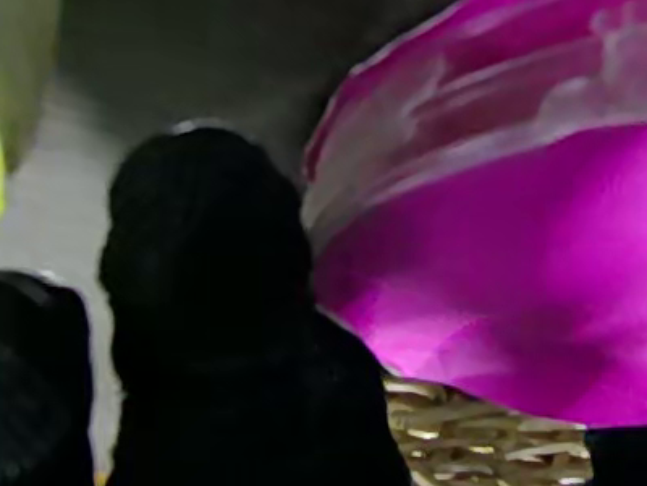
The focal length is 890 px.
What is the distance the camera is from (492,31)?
0.278ft

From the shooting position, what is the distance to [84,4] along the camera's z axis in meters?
0.09

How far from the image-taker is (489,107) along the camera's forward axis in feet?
0.28

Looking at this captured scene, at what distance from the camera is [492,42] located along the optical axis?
85 mm

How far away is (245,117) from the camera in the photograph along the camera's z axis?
0.11 meters

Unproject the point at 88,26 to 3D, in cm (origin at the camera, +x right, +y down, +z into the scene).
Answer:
(-2.4, -2.2, 8.9)

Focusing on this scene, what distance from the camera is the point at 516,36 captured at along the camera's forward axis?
0.273 ft

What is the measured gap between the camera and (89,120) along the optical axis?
0.353 ft

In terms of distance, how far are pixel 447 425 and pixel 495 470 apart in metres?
0.02

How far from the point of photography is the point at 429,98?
8.8 cm

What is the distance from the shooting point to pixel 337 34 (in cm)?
8.9

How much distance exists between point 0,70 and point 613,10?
0.05 meters

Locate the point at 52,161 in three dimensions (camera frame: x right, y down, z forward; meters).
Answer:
(-0.036, -0.011, 0.118)

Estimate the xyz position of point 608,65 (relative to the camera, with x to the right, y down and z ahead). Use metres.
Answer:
(0.026, -0.016, 0.079)
